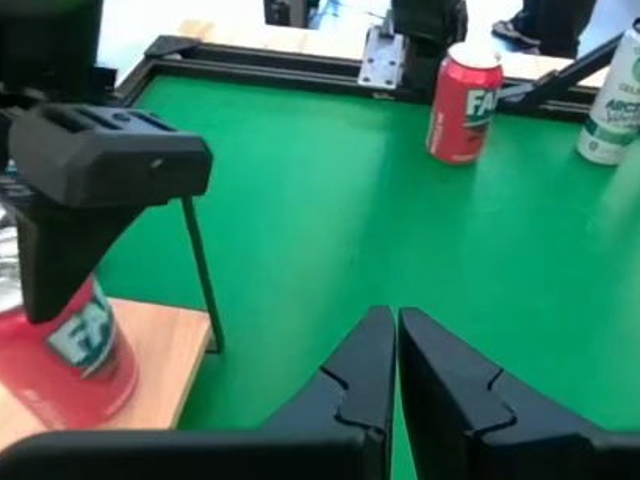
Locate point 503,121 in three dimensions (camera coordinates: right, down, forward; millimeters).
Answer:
(239, -155, 647)

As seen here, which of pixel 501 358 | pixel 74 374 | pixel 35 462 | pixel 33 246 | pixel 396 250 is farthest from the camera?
pixel 396 250

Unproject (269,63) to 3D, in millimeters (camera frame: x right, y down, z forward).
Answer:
(-69, -248, 715)

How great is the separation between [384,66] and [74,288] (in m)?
0.575

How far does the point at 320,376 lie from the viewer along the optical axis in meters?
0.073

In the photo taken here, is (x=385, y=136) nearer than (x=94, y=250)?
No

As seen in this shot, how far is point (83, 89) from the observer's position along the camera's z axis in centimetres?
20.3

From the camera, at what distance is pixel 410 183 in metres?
0.559

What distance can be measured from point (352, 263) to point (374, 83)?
299mm

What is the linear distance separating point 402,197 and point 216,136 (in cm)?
23.6

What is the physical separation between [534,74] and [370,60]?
247 mm

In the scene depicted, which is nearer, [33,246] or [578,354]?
[33,246]

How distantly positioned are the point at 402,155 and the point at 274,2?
2.069m

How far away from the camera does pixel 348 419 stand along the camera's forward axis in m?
0.060

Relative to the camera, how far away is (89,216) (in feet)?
0.648

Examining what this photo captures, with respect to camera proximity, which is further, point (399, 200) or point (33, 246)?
point (399, 200)

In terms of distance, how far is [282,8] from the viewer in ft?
7.746

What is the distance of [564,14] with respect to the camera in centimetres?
196.7

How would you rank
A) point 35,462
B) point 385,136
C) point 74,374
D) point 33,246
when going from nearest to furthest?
point 35,462 → point 33,246 → point 74,374 → point 385,136

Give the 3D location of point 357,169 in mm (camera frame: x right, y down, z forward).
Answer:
(43, -80, 575)

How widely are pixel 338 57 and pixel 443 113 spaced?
25.3 cm

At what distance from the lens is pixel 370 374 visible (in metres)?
0.073

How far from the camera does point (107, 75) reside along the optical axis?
0.213 metres
